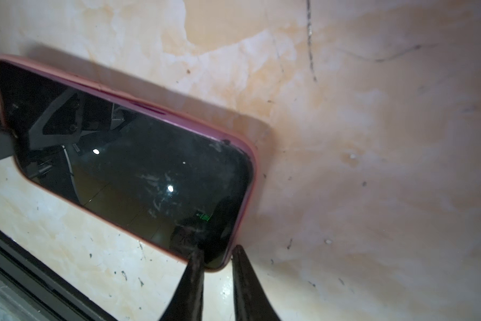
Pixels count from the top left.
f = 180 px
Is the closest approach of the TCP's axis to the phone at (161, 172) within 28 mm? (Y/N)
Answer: N
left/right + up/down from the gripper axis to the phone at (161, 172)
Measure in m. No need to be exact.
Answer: left 0.03 and up 0.04
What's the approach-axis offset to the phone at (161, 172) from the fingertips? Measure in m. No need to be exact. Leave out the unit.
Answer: 0.01
